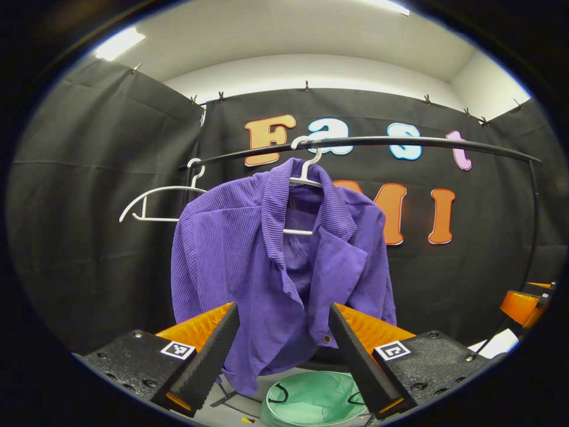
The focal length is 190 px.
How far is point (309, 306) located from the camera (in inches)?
12.43

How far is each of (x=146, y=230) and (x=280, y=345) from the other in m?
0.747

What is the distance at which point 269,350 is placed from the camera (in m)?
0.253

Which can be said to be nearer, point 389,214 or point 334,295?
point 334,295

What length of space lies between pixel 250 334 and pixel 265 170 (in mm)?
774

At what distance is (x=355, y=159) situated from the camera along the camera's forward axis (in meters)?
0.788

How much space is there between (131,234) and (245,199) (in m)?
0.661

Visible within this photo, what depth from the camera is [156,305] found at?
634 millimetres

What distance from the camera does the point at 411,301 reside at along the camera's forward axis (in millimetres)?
682

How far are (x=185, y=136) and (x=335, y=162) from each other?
85.0 cm

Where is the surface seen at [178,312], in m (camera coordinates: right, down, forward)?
(-0.166, 0.173, 0.224)

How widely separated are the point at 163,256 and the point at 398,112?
1436mm

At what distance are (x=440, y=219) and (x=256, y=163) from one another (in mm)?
942

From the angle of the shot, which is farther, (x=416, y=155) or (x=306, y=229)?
(x=416, y=155)

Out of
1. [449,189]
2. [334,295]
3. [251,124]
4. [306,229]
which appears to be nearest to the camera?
[334,295]

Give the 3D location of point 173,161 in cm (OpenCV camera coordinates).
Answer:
(-57.9, -31.4, 83.9)

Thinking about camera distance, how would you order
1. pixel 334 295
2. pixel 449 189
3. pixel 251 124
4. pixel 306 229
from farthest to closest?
pixel 251 124, pixel 449 189, pixel 306 229, pixel 334 295

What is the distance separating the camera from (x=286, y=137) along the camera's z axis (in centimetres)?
87.1

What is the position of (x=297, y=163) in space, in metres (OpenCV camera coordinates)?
(0.024, -0.101, 0.327)

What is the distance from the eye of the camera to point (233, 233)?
282 millimetres

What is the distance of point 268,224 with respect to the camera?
27.2cm

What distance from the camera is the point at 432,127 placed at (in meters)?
0.666
